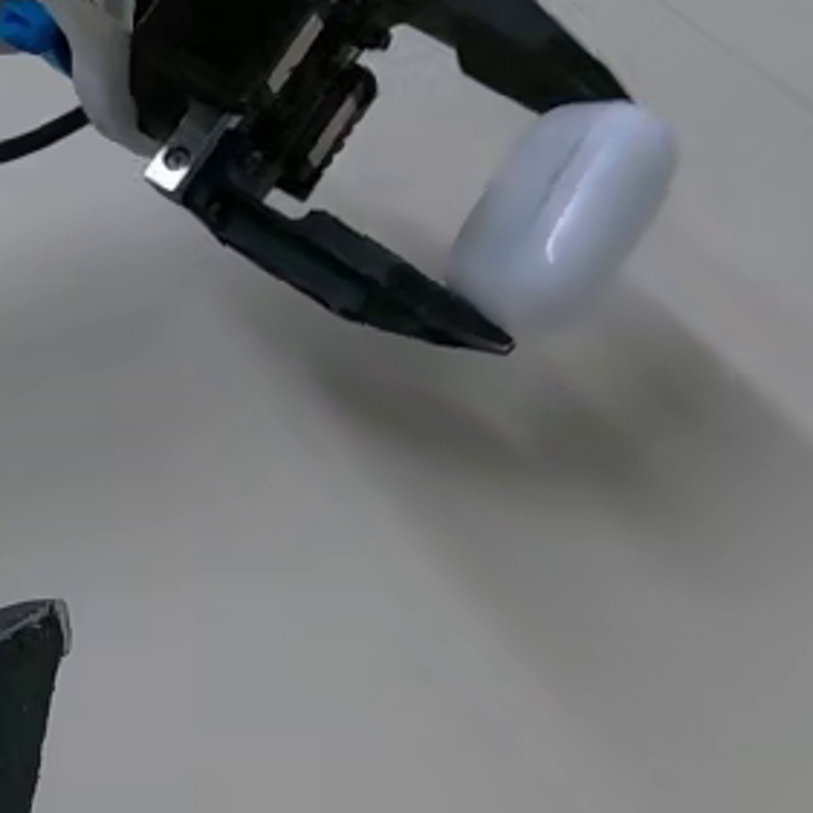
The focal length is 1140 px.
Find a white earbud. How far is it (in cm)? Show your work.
Position in the image: (568, 209)
Edges: (491, 317), (639, 106)
Apparent size = sqrt((639 - 491)^2 + (317 - 106)^2) = 258 px
Real size: about 5.1 cm
Depth = focal length * real size / apparent size = 1140 * 5.1 / 258 = 22.5 cm
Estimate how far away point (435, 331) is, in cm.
24.8
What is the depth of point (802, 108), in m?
0.370
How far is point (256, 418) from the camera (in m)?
0.330
